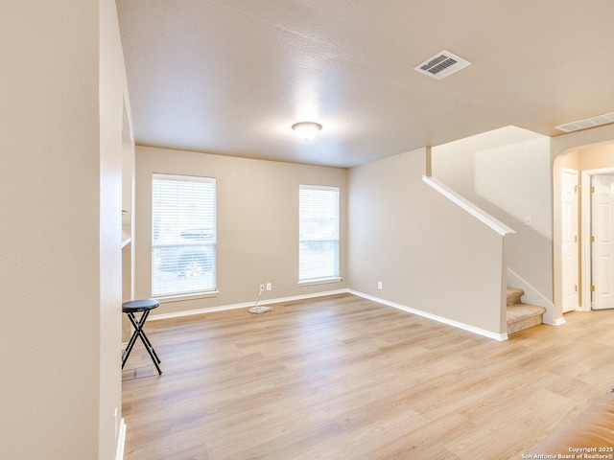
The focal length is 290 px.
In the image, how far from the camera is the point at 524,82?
7.99 ft

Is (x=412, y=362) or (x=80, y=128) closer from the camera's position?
(x=80, y=128)

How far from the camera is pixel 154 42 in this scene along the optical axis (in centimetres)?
192

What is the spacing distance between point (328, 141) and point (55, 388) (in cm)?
381

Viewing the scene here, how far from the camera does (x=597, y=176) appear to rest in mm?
4684

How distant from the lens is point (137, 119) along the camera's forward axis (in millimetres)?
3246

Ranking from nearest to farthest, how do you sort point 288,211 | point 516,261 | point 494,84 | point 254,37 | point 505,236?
point 254,37
point 494,84
point 505,236
point 516,261
point 288,211

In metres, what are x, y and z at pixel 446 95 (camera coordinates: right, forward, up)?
(1.28, 2.70, 1.24)

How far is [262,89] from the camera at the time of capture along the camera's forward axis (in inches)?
101

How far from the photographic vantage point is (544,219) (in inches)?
158

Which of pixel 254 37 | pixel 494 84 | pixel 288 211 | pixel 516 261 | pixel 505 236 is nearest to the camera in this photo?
pixel 254 37

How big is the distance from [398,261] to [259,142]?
9.52 feet

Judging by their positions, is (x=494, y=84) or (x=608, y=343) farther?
(x=608, y=343)

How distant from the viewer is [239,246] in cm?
496

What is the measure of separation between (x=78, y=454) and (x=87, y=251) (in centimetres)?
64

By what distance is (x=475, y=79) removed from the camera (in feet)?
7.83

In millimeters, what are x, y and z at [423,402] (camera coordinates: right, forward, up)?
(902, 2270, -1333)

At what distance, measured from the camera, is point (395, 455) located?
174 centimetres

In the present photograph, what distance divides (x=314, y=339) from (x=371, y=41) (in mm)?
3051

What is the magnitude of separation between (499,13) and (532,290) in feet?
12.8

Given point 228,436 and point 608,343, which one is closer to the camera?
point 228,436

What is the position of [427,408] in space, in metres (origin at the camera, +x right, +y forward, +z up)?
(0.90, 2.19, -1.33)

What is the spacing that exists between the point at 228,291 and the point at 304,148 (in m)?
2.62
